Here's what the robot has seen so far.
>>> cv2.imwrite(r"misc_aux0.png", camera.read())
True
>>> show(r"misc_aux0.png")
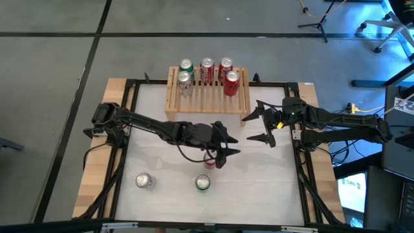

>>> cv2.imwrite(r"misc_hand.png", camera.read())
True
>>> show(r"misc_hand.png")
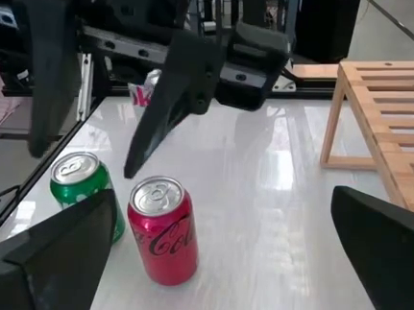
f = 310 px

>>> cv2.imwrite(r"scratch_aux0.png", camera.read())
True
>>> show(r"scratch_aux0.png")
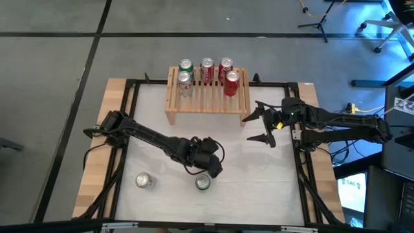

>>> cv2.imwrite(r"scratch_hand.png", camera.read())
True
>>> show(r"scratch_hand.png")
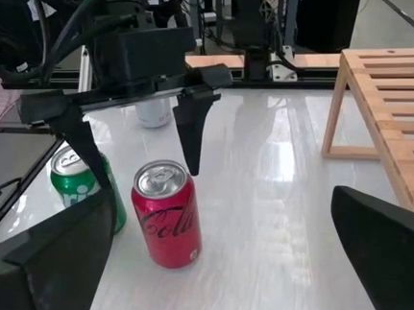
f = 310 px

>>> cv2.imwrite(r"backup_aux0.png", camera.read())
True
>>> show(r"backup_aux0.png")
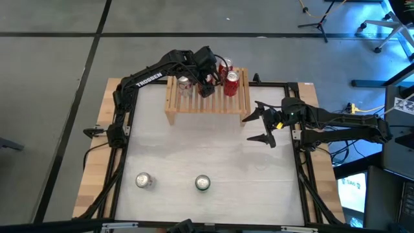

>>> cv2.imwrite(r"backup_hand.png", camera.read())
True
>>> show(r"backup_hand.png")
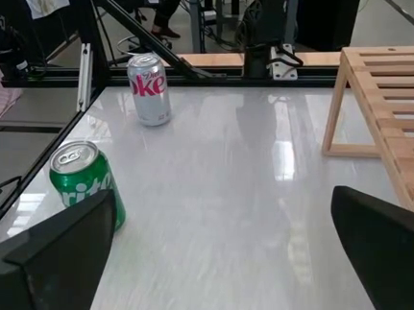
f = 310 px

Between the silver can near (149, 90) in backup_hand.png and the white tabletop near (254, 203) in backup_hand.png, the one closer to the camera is the white tabletop.
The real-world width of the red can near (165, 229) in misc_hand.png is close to 61mm.
